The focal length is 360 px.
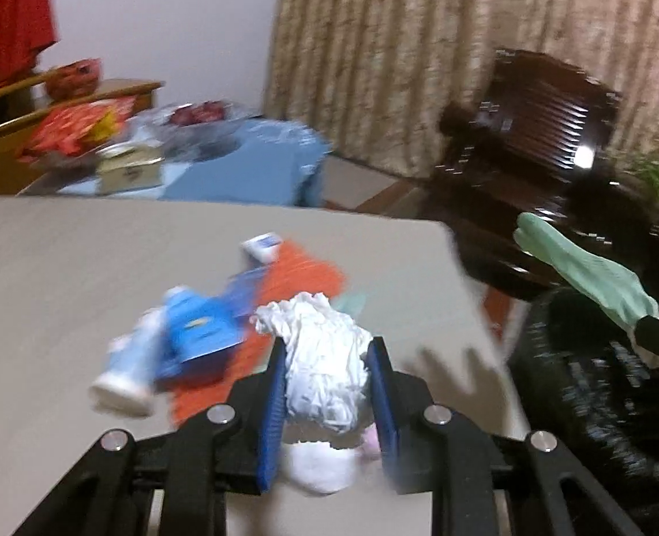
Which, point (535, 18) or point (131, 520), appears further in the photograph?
point (535, 18)

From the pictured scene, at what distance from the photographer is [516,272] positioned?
1.223m

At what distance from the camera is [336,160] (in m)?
2.251

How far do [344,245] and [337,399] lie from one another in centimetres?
37.6

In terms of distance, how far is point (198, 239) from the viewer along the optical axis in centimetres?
45.1

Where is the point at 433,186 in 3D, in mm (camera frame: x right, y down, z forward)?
(398, -313, 1301)

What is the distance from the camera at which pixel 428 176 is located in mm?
2116

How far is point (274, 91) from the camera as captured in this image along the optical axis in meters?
2.356

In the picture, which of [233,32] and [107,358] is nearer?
[107,358]

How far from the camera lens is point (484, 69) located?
159.5 centimetres

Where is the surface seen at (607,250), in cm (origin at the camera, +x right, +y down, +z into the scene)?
(101.4, -5.8, 100.1)

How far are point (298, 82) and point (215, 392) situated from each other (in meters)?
2.418

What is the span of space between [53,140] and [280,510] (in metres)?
0.723

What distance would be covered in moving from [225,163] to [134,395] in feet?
1.830

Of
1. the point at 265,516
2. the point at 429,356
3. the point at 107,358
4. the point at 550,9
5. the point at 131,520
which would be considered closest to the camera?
the point at 131,520

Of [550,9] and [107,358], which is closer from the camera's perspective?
[107,358]

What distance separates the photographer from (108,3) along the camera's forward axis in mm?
1077

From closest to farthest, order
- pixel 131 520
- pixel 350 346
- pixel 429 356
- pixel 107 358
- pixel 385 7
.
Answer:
pixel 131 520
pixel 350 346
pixel 107 358
pixel 429 356
pixel 385 7

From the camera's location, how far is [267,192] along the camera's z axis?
595 millimetres

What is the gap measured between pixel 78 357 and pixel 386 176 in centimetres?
206.5

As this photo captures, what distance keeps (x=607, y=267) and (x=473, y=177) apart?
121.8 centimetres

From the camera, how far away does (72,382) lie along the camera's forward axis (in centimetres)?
24.7

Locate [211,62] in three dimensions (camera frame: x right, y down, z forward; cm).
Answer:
(-73.1, -126.7, 184.2)
